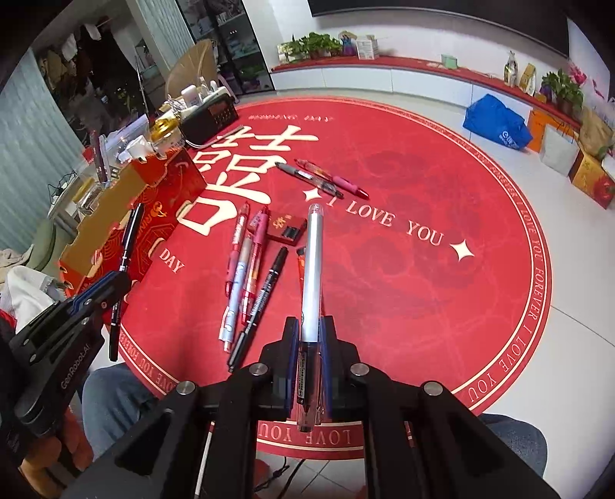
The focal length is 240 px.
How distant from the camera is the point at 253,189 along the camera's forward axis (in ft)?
1.103

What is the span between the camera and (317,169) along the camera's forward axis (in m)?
0.316

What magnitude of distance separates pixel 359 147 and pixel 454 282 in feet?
0.833

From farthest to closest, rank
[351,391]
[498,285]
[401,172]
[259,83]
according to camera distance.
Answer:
[259,83] > [401,172] > [498,285] > [351,391]

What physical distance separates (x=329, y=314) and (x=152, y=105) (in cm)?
436.9

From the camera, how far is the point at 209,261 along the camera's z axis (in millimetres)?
280

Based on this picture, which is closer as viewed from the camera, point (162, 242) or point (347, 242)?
point (347, 242)

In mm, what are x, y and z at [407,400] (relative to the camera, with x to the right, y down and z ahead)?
(31, 45, 62)

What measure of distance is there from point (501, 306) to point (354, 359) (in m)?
0.188

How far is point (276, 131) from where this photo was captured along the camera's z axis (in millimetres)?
434

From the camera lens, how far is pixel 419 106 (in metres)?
1.198

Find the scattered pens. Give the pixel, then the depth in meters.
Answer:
[240, 276], 0.244 meters

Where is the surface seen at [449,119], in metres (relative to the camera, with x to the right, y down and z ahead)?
(0.867, -0.893, 1.085)

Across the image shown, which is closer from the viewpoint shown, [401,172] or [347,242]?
[347,242]

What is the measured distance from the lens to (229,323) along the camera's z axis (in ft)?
0.716

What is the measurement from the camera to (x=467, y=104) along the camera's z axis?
1003 millimetres

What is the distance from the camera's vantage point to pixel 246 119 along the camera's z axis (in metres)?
0.525
